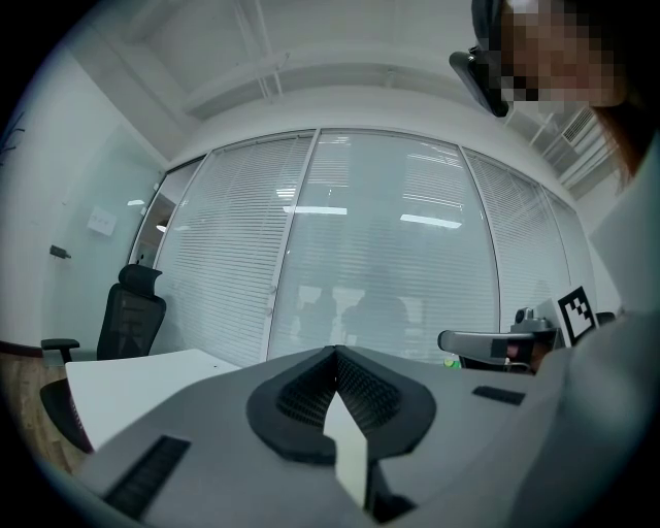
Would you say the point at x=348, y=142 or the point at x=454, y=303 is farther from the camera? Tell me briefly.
Farther: the point at x=348, y=142
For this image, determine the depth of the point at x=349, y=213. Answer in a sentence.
Its depth is about 715 millimeters.
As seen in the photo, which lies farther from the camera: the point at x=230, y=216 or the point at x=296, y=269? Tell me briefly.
The point at x=230, y=216.
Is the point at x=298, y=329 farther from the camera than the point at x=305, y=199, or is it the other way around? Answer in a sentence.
The point at x=305, y=199 is the farther one.
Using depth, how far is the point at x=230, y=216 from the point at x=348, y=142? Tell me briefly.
881 millimeters or so.
